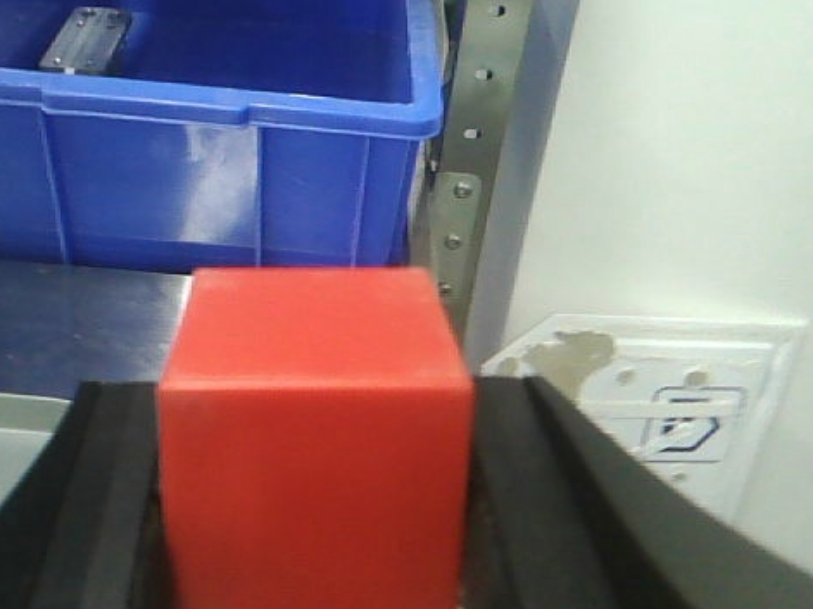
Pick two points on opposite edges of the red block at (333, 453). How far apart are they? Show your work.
True size ≈ 3.3 cm
Endpoints: (159, 453), (470, 453)
Size in the image = 470 - 159 = 311 px
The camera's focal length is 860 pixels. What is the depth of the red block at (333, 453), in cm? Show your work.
Depth = focal length · true size / size in the image = 860 · 3.3 / 311 = 9.1 cm
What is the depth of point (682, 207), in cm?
74.3
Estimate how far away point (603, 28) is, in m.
0.67
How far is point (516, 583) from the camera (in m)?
0.09
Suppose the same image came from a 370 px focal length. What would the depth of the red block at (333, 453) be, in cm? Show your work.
Depth = focal length · true size / size in the image = 370 · 3.3 / 311 = 3.9 cm
